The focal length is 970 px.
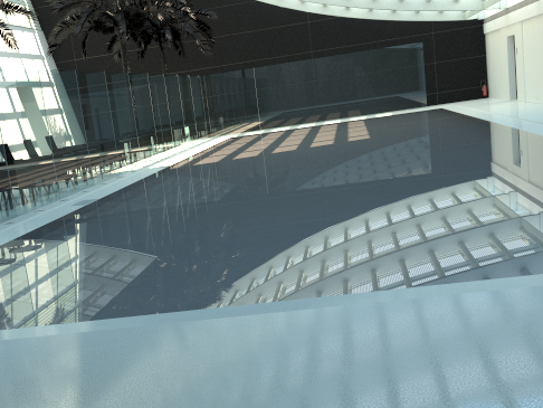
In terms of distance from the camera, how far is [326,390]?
495cm

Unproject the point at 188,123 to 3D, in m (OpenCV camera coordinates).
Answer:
(-3.20, -3.01, 38.03)

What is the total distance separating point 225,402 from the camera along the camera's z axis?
492 cm

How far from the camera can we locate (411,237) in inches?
385

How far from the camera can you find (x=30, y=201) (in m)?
18.4

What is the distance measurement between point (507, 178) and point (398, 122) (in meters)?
20.8

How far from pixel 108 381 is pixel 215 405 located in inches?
37.7

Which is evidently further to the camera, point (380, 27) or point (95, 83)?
point (380, 27)

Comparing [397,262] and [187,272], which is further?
[187,272]

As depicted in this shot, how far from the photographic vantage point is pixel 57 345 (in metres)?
6.69

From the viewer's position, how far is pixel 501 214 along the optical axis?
10.6 m

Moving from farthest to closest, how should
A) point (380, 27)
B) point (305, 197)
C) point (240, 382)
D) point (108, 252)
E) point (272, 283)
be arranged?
point (380, 27) → point (305, 197) → point (108, 252) → point (272, 283) → point (240, 382)

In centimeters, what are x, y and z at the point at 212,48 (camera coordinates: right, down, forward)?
(-266, -676, 4485)

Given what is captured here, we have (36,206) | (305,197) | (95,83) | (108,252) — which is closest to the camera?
(108,252)

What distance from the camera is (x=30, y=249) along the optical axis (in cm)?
1279

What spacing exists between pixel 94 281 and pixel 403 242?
303 centimetres

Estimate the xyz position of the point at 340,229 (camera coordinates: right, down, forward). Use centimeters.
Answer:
(75, 29, 1094)

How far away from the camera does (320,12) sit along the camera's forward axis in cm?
4387

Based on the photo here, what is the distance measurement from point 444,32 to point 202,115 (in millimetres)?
10870

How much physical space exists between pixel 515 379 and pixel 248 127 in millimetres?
39322

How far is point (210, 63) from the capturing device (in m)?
44.9

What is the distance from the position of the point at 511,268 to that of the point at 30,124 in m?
13.2

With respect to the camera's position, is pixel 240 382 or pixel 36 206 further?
pixel 36 206
